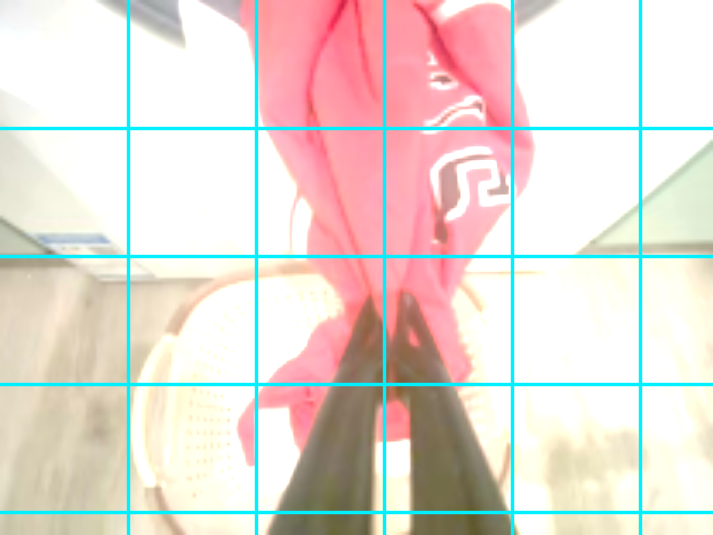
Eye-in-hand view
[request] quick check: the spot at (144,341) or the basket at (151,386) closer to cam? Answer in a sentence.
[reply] For the spot at (144,341) versus the basket at (151,386), closer to the camera is the basket at (151,386).
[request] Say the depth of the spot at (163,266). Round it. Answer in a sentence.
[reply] The spot at (163,266) has a depth from the camera of 47 centimeters.
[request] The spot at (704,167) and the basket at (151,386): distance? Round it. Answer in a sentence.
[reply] Measured in 3D, the distance from the spot at (704,167) to the basket at (151,386) is 55 centimeters.
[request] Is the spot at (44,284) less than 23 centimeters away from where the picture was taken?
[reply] no
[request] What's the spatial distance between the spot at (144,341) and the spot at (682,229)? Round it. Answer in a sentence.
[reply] The 3D distance between the spot at (144,341) and the spot at (682,229) comes to 73 centimeters.
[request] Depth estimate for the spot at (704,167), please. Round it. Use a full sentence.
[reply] The camera's distance to the spot at (704,167) comes out to 31 centimeters.
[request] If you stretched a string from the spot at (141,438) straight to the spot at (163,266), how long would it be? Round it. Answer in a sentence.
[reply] Going straight from the spot at (141,438) to the spot at (163,266) covers 23 centimeters.
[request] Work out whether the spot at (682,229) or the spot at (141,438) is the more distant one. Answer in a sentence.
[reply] Measured from the camera, the farther of the spot at (682,229) and the spot at (141,438) is the spot at (682,229).
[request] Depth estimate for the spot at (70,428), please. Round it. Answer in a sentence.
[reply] The z-distance from the camera to the spot at (70,428) is 47 centimeters.
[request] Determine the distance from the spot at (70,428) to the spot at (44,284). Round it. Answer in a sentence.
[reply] The segment joining the spot at (70,428) and the spot at (44,284) has a length of 22 centimeters.
